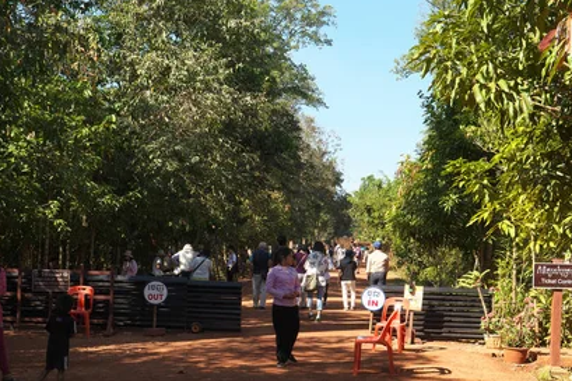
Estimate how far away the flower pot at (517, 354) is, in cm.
1278.1
